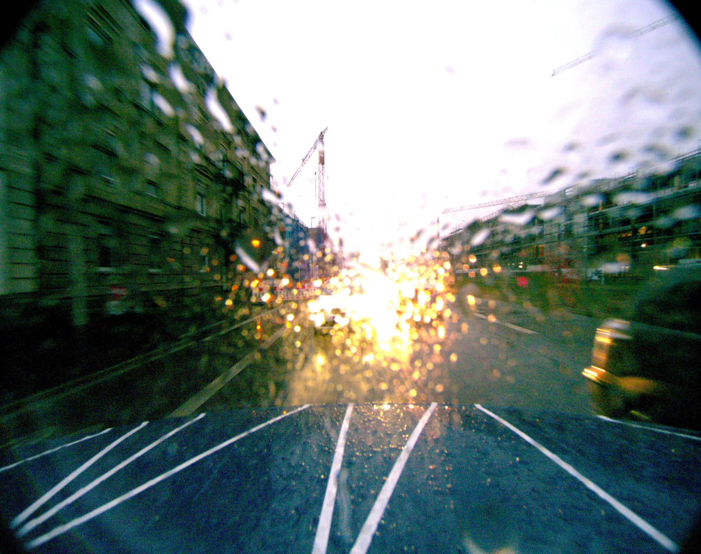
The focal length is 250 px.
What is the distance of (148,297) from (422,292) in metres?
12.1

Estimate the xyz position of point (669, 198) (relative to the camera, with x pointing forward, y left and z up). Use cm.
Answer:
(3711, -4786, 1221)

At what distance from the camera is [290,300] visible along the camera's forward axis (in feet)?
49.1

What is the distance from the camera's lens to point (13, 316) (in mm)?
6851

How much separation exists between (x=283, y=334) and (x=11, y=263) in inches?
305

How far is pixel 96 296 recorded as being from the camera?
8.96 m

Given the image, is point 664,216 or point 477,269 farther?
point 477,269

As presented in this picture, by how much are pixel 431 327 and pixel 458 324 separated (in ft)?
7.23

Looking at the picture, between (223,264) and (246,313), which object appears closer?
(246,313)

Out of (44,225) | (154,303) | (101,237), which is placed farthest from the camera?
(154,303)

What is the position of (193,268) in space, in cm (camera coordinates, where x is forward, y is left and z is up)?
(1437, 923, 67)

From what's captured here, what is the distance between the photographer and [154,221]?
11.7 meters

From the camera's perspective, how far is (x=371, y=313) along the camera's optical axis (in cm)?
657

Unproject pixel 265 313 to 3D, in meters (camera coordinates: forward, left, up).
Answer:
(14.39, 5.03, -1.97)

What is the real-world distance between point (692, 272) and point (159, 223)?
51.7 m

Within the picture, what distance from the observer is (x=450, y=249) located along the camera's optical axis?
2641 cm

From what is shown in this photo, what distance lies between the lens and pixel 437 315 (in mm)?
9102

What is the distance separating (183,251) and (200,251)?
1914 millimetres

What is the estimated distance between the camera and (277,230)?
30420mm

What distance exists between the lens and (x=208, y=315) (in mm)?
10806

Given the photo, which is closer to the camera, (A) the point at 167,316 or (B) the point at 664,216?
(A) the point at 167,316

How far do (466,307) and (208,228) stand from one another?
1596 cm

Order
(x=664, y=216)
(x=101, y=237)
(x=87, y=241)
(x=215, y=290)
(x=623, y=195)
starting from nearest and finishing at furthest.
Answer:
1. (x=87, y=241)
2. (x=101, y=237)
3. (x=215, y=290)
4. (x=664, y=216)
5. (x=623, y=195)
